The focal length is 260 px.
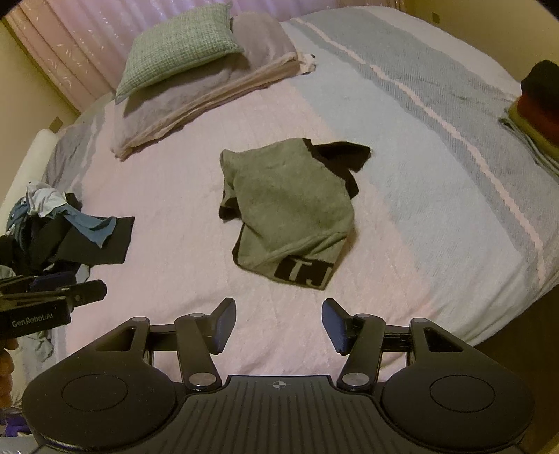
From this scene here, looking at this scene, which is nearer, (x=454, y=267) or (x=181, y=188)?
(x=454, y=267)

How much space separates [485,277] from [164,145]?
2.934 ft

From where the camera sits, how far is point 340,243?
394 millimetres

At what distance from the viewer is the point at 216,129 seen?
0.68 metres

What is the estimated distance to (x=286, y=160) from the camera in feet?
1.45

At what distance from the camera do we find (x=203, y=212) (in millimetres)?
560

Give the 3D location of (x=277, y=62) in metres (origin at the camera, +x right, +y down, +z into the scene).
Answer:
(0.010, -0.510, 0.633)

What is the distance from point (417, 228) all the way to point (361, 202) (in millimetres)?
114

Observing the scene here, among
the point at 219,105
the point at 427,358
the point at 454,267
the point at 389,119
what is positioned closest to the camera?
the point at 427,358

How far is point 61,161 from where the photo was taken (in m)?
0.93

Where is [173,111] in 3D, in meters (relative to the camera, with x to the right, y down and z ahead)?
(-0.314, -0.392, 0.698)

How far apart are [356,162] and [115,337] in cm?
50.4

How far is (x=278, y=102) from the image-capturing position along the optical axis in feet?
2.11

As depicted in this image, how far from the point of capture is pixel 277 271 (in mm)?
428

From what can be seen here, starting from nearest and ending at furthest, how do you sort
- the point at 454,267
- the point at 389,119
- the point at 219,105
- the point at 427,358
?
1. the point at 427,358
2. the point at 454,267
3. the point at 389,119
4. the point at 219,105

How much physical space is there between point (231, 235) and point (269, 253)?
0.12m

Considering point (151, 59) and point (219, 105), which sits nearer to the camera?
point (151, 59)

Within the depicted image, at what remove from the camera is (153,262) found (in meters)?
0.55

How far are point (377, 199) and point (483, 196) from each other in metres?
0.23

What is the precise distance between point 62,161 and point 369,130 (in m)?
1.33

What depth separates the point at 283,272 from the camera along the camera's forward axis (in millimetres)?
425

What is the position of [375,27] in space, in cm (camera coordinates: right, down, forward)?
(40.1, -82.4, 70.5)

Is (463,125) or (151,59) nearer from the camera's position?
(463,125)
